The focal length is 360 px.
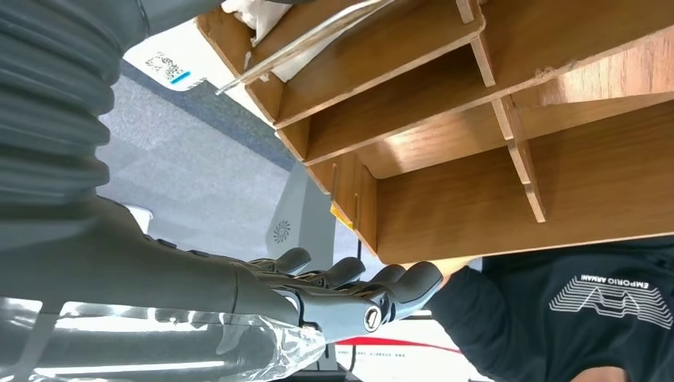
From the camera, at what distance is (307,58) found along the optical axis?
17.1 centimetres

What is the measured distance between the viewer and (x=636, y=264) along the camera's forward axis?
0.679 metres

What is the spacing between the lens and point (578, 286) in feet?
2.259

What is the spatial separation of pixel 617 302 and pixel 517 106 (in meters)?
0.735

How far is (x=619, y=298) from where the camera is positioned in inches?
26.99

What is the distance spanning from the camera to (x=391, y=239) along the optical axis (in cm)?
21.8

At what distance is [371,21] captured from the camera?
0.155m

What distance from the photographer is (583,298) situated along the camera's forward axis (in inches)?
27.06

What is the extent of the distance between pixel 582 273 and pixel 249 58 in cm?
76.9

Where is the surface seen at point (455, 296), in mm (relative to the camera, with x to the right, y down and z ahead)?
(210, 189, 633)

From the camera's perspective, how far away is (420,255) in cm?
20.1

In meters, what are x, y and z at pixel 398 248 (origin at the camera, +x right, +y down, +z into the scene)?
(0.036, 0.035, 0.212)

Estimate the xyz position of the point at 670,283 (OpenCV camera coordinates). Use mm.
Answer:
(647, 180, 684)

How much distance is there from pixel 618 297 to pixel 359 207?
0.739 m

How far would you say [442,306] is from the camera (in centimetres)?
64.0
